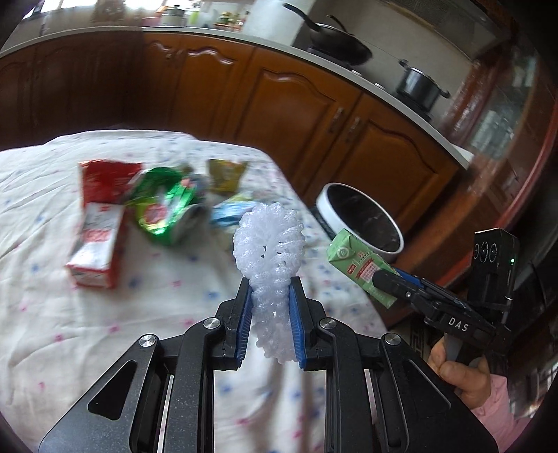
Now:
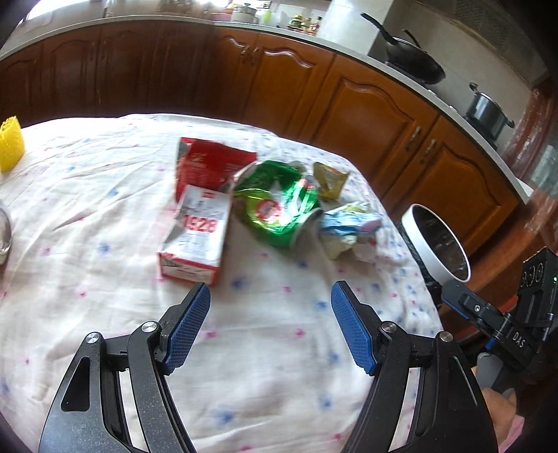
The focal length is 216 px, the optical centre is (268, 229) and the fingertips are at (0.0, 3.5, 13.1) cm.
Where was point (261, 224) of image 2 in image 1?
[146, 227]
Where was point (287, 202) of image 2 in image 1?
[170, 204]
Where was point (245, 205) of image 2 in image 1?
[135, 212]
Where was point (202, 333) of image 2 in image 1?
[107, 328]
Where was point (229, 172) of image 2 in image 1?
[122, 185]
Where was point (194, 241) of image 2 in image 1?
[91, 250]
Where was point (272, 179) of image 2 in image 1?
[158, 185]
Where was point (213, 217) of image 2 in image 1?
[108, 227]
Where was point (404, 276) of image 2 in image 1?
[315, 256]
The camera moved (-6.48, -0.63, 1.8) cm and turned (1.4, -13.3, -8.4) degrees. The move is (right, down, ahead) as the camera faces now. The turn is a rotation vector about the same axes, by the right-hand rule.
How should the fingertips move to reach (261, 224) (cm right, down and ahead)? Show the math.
In image 1: (146, 227)
Lens distortion: too large to triangulate
Estimated depth ≈ 19.6 cm
Right of the camera = (x - centre x) * depth / focal length = (261 - 268) * 19.6 / 216 = -0.6 cm
Down from the camera = (y - centre y) * depth / focal length = (224 - 229) * 19.6 / 216 = -0.5 cm
Offset = (right, down, depth) - fingertips = (-0.6, -0.5, 19.6) - (0.0, 3.5, 13.1) = (-0.6, -4.0, 6.5) cm
Between the fingers? no
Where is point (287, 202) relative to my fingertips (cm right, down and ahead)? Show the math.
In image 1: (170, 204)
Lens distortion: too large to triangulate
Estimated depth ≈ 20.5 cm
Right of the camera = (x - centre x) * depth / focal length = (287 - 268) * 20.5 / 216 = 1.8 cm
Down from the camera = (y - centre y) * depth / focal length = (202 - 229) * 20.5 / 216 = -2.6 cm
Offset = (right, down, depth) - fingertips = (1.8, -2.6, 20.5) - (0.0, 3.5, 13.1) = (1.8, -6.1, 7.4) cm
Between the fingers? no
